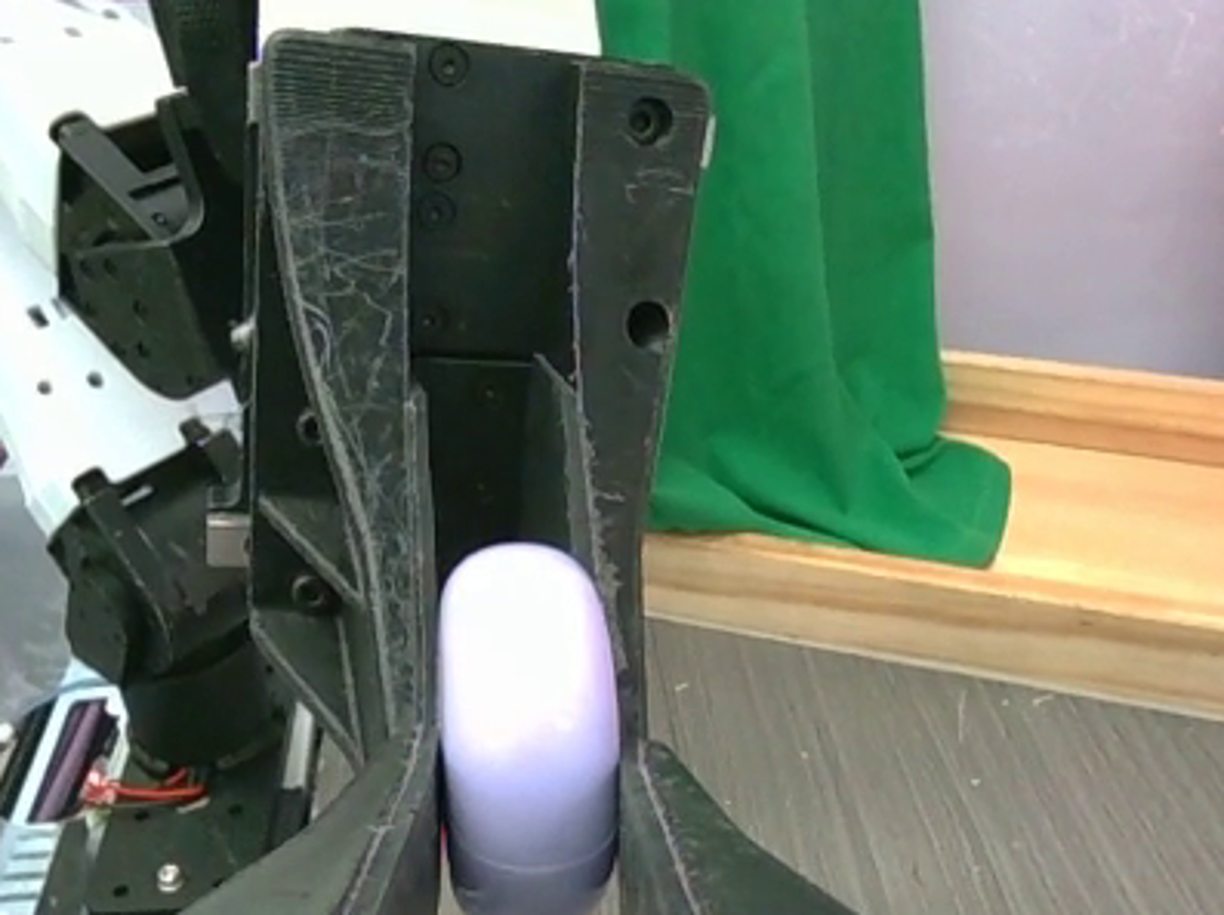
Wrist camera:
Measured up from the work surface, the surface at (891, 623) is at 2.3cm.
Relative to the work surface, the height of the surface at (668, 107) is 33.0cm.
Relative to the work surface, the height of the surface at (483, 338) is 29.5cm.
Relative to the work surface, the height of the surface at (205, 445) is 15.8cm.
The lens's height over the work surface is 38.7cm.
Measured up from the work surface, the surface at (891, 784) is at 0.0cm.
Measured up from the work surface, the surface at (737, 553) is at 4.8cm.
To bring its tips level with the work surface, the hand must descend 28.0cm.
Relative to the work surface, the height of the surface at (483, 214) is 31.4cm.
